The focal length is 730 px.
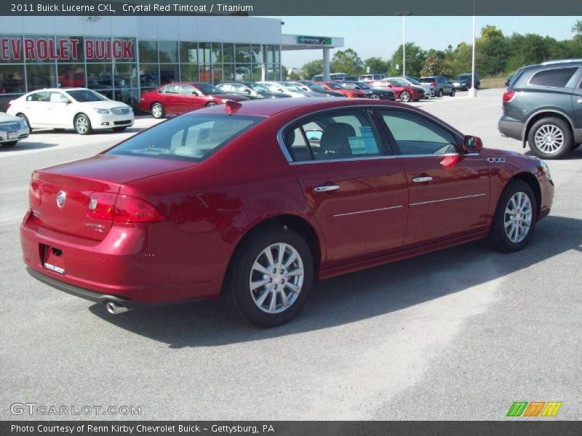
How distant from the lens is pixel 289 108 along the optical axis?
5582mm

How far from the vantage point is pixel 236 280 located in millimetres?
4848

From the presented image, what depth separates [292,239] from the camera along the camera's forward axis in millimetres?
5094

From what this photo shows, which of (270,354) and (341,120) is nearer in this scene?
(270,354)

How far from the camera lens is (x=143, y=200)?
177 inches

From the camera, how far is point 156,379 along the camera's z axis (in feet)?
14.0

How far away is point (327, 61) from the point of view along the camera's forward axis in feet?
213

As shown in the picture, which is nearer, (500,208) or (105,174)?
(105,174)

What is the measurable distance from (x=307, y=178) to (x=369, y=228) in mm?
709

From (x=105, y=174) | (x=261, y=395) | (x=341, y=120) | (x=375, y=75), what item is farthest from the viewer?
(x=375, y=75)

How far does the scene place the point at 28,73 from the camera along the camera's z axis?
30359 millimetres

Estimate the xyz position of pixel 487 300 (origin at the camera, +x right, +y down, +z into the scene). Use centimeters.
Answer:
(153, 64, 566)

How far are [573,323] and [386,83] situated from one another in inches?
1702

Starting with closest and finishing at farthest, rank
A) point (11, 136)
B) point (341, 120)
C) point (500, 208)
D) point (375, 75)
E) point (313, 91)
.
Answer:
point (341, 120), point (500, 208), point (11, 136), point (313, 91), point (375, 75)

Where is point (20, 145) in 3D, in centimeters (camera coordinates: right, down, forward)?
(-735, -196, 1980)

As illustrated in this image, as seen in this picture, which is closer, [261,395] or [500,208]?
[261,395]

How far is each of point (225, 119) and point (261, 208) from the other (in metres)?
1.04

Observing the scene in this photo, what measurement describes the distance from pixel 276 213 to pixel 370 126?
1.34 metres

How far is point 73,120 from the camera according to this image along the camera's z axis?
912 inches

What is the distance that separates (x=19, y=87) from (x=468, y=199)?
89.5 ft

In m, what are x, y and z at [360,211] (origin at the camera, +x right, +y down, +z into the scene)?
(0.52, -0.05, 5.50)

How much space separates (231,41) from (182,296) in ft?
133

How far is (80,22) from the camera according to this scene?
106 feet
